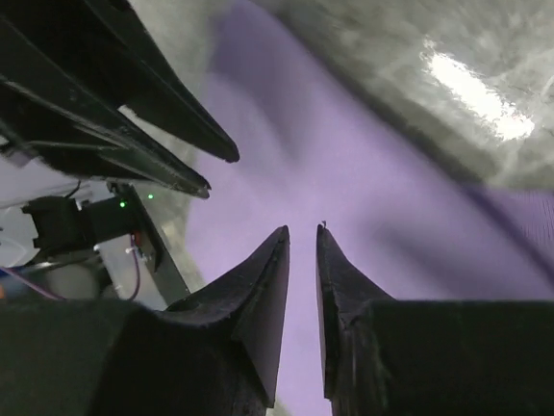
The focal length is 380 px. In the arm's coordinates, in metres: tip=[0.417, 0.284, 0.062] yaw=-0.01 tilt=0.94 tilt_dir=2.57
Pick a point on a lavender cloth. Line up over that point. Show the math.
Lavender cloth: pixel (430, 238)
Where the gripper would land: (386, 199)
Error right in the picture ~ 0.026 m
Error up in the picture ~ -0.010 m
Picture right, in the arm's axes = (cos(yaw), sin(yaw)) = (cos(-0.01), sin(-0.01)) = (1.000, -0.010)
Picture up, in the arm's axes = (-sin(yaw), cos(yaw)) = (0.010, 1.000)
Move = error right * picture right + error up * picture up = 0.026 * (1.000, -0.010) + (-0.010) * (0.010, 1.000) = (0.026, -0.010) m
Target = tip + move = (0.417, 0.284) + (0.026, -0.010) = (0.443, 0.274) m
Length of the move = sqrt(0.026**2 + (-0.010)**2) = 0.028 m
Lined up to begin with (within 0.02 m)? 0.028 >= 0.02, so no
